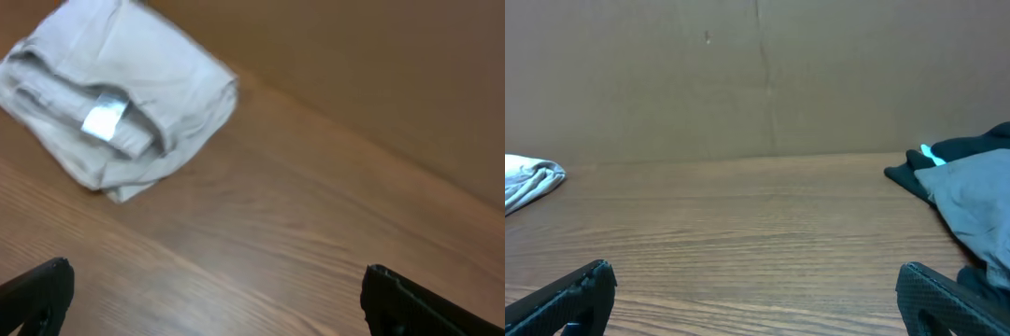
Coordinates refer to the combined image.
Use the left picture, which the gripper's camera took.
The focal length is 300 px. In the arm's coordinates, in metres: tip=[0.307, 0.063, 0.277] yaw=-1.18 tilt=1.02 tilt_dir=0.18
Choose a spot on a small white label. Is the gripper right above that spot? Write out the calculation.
Small white label: pixel (103, 117)
Spot straight below the gripper: (134, 324)
Offset right in the image ≈ -0.077 m
Offset up in the image ≈ 0.231 m
Image right, in the arm's axes = (cos(yaw), sin(yaw)) = (cos(-1.18), sin(-1.18)) = (0.381, -0.925)
Image up, in the arm's axes = (-sin(yaw), cos(yaw)) = (0.925, 0.381)
Move = offset right × image right + offset up × image up = -0.077 × (0.381, -0.925) + 0.231 × (0.925, 0.381) = (0.184, 0.159) m
Goal = tip + move = (0.307, 0.063) + (0.184, 0.159) = (0.491, 0.222) m
Length of the move = √(0.184² + 0.159²) = 0.243 m
Lined up (within 0.02 m)? 0.243 ≥ 0.02, so no
